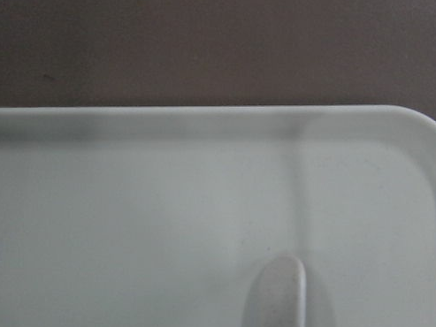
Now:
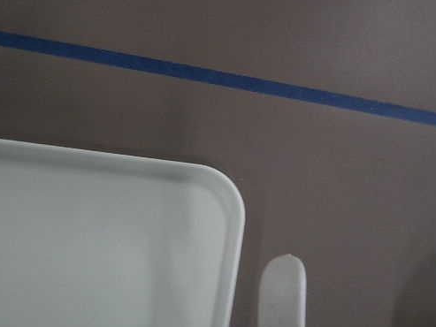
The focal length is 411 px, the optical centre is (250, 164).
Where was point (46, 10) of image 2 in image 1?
out of view
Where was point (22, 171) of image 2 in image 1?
[59, 153]
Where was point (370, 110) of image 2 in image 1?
out of view
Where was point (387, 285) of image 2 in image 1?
out of view
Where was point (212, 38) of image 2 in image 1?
out of view
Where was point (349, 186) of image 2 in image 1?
out of view
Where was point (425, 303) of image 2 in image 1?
out of view
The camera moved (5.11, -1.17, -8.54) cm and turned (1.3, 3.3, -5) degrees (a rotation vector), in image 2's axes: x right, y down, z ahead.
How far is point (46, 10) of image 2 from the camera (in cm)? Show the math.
Same point in image 1: out of view, so can't triangulate
Estimated depth ≈ 26.3 cm
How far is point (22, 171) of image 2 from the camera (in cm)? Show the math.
Same point in image 1: (59, 153)
Lens distortion: small
Without the rotation = (59, 153) rotated by (-1.3, -3.3, 5) degrees = (31, 144)
Shift in y = 144 - 171 = -27 px
Pixels from centre = 144 - 164 = -20 px
Depth = (focal length × move down - pixels from centre × move ahead) / shift = (411 × (-1.17) - (-20) × (-8.54)) / (-27) = (-480.87 - 170.8) / (-27) = -651.67 / (-27) = 24.1 cm
